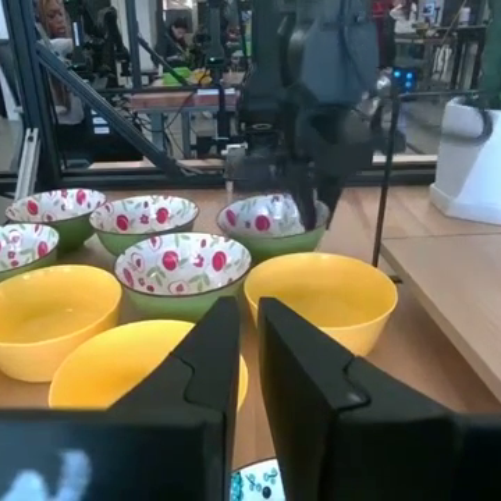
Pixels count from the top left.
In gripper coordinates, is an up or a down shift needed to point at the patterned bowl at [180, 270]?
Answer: Down.
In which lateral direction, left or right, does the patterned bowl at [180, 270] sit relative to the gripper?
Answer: Left.
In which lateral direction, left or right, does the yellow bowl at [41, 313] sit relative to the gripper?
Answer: Left.
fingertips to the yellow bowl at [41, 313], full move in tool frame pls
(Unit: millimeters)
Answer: Left 162 mm / down 148 mm / forward 272 mm.
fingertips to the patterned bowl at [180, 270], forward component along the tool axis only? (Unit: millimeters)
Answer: Approximately 310 mm.
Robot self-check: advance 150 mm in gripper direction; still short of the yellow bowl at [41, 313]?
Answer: Yes.
